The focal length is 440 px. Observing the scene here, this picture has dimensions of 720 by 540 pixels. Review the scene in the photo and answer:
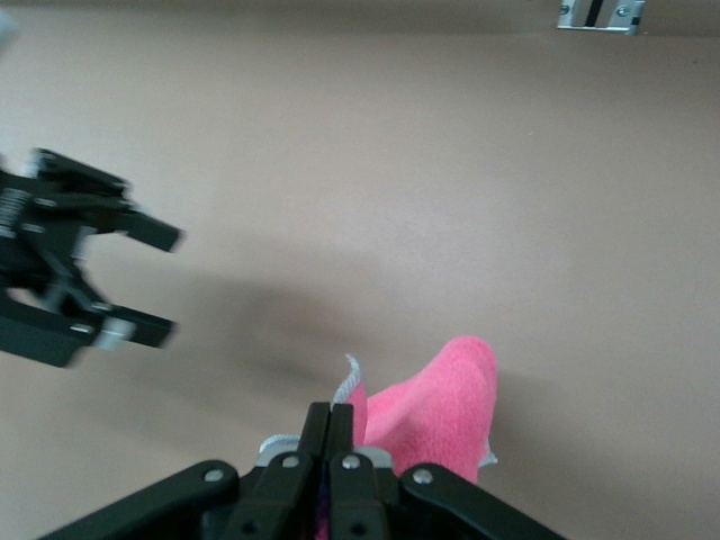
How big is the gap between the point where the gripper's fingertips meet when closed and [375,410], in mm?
57

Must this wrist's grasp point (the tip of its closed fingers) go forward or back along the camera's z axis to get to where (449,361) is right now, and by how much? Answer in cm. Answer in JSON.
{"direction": "forward", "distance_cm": 7.1}

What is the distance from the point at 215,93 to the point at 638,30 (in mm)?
531

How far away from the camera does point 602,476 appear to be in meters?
0.425

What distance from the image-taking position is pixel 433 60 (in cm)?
52.9

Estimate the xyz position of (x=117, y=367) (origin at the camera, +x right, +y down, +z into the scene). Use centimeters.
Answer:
(-34.0, 13.3, 59.9)

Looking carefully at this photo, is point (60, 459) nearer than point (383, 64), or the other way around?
point (383, 64)

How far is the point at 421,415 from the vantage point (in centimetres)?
19.2

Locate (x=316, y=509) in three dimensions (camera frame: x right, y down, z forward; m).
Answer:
(-0.013, 0.068, 0.123)

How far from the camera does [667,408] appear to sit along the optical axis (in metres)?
0.416

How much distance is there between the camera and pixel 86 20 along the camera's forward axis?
0.718 meters

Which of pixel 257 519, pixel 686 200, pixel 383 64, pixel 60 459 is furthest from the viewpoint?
pixel 60 459

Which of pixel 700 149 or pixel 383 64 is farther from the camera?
pixel 383 64

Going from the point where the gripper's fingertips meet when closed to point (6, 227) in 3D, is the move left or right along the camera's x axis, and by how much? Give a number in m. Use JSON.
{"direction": "left", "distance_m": 0.224}

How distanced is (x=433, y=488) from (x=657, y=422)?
42.2 centimetres

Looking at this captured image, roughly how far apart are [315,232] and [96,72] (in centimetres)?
48.6

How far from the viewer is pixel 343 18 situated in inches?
22.59

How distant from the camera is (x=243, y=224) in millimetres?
579

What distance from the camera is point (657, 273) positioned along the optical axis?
431 mm

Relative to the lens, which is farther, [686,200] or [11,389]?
[11,389]

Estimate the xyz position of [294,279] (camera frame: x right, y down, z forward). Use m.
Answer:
(-0.086, 0.010, 0.548)

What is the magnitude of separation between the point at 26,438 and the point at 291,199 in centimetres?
52.7

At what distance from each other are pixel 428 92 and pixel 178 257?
0.396 meters

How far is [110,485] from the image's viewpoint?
58.0 cm

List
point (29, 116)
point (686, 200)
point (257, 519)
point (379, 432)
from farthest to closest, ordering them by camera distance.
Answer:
point (29, 116), point (686, 200), point (379, 432), point (257, 519)

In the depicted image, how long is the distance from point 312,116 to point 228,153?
129 mm

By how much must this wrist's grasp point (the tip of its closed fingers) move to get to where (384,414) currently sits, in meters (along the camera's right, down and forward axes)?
(0.021, 0.008, 0.042)
